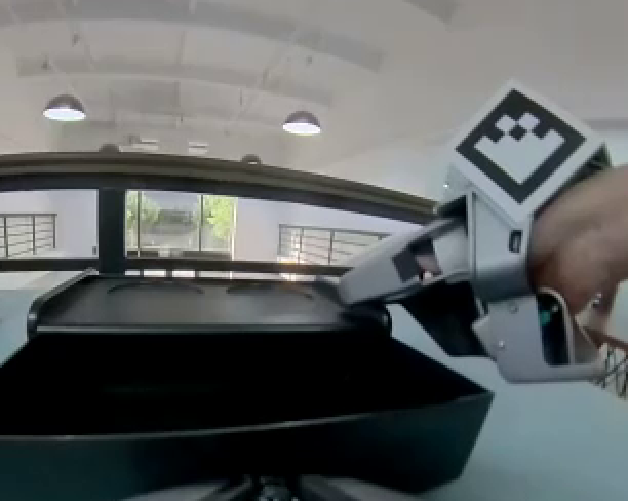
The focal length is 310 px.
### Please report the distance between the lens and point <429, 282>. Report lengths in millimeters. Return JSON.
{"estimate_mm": 187}

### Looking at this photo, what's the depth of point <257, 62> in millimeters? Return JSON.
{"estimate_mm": 4667}

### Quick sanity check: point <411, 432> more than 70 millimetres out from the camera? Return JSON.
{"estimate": true}

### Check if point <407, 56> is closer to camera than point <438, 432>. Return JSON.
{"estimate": false}

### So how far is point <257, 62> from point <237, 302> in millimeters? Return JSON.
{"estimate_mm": 5427}

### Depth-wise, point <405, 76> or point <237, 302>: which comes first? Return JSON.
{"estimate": "point <237, 302>"}

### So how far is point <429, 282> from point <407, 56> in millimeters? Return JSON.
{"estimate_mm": 5328}

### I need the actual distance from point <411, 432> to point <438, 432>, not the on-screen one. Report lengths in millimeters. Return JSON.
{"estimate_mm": 18}

